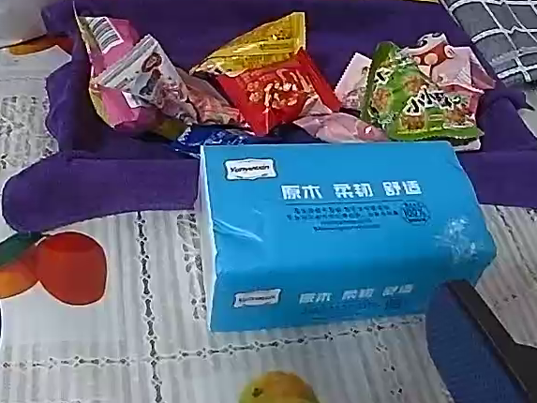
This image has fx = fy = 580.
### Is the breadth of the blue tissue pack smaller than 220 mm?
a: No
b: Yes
b

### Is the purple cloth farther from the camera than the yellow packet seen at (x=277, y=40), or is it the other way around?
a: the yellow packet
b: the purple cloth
a

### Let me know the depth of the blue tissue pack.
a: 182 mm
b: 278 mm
b

